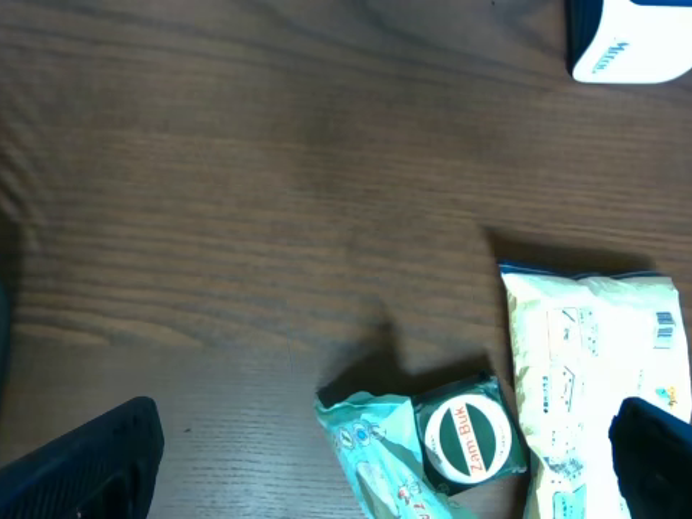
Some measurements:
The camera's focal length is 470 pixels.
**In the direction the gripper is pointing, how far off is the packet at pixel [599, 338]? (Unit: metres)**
0.157 metres

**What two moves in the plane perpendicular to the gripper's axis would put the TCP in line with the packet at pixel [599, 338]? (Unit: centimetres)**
12.8 centimetres to the right / 9.0 centimetres down

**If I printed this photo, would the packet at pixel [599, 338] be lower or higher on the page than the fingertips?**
higher

